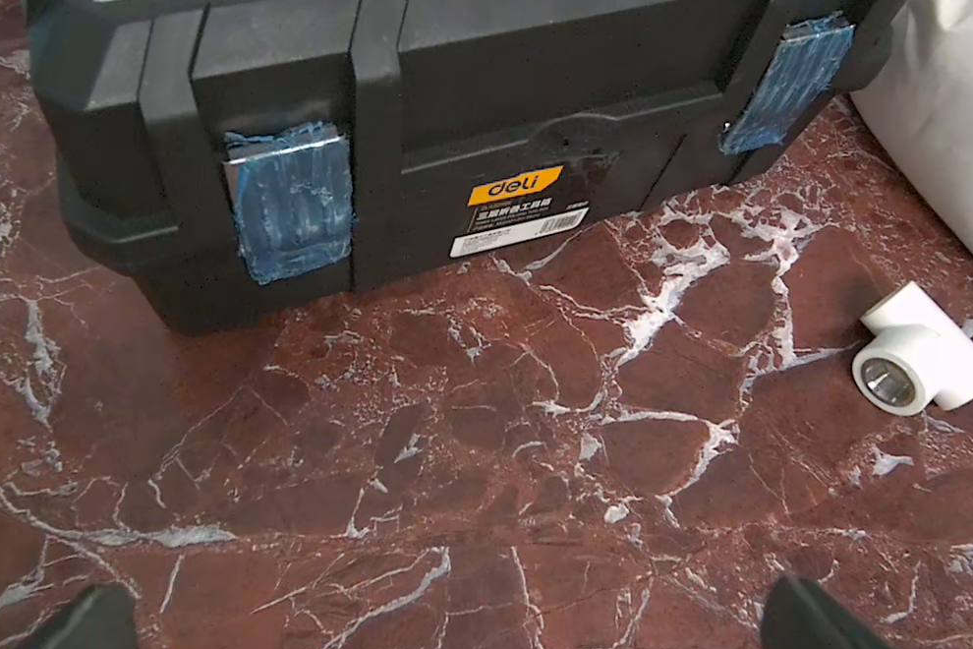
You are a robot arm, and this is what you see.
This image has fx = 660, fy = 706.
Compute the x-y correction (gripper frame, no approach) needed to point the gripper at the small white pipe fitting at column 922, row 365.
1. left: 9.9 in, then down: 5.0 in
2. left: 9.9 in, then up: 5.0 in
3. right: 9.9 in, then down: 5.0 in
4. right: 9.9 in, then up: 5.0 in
3
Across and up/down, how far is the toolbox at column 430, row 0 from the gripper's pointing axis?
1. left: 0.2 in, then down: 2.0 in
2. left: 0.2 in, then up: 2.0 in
2
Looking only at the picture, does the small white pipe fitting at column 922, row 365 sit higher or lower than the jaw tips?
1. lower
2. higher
2
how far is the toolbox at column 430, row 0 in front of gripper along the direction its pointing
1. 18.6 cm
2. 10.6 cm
1
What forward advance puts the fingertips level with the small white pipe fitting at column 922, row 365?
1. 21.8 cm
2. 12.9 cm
1
